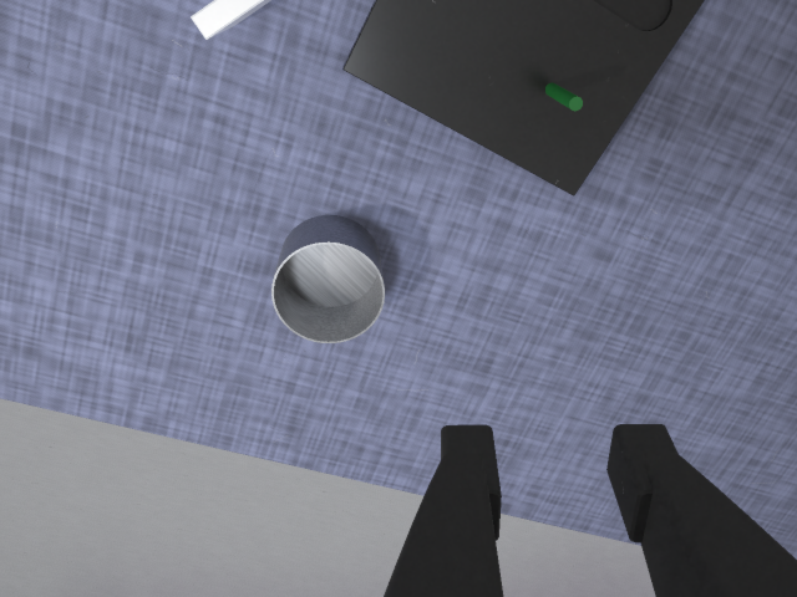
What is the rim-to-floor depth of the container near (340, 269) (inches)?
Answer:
1.7 inches
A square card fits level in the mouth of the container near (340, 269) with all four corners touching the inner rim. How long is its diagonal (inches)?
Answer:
2.3 inches
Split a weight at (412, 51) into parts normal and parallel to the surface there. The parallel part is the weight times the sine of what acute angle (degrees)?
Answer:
0 deg
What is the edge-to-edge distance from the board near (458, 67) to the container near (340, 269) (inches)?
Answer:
2.9 inches
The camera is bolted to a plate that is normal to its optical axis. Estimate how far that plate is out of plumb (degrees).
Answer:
63 deg
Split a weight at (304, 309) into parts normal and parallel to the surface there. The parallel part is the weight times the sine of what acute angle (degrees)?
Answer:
89 deg
